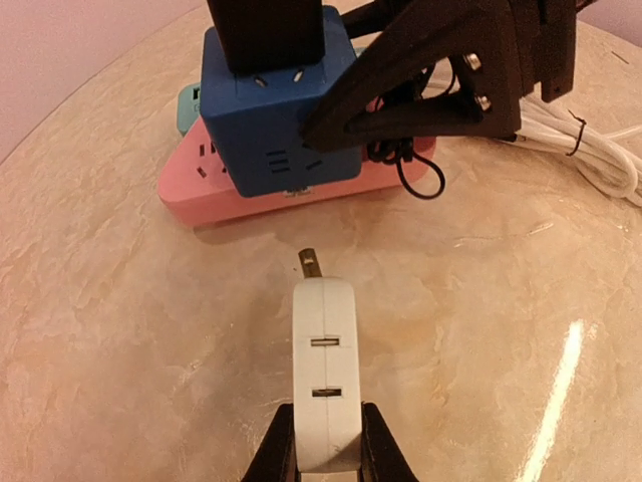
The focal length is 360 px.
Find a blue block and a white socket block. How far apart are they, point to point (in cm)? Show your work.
Blue block: pixel (253, 114), depth ≈ 11.4 cm
White socket block: pixel (324, 313), depth ≈ 8.8 cm
Offset in the image plane ≈ 6.6 cm
Depth offset = 11.4 - 8.8 = 2.6 cm
Straight-line distance = sqrt(offset in the image plane^2 + depth offset^2) = sqrt(6.6^2 + 2.6^2) = 7.1 cm
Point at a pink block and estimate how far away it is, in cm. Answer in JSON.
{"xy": [197, 190], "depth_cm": 17.0}
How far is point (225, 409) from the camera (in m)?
0.150
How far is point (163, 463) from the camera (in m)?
0.136
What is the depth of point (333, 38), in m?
0.119
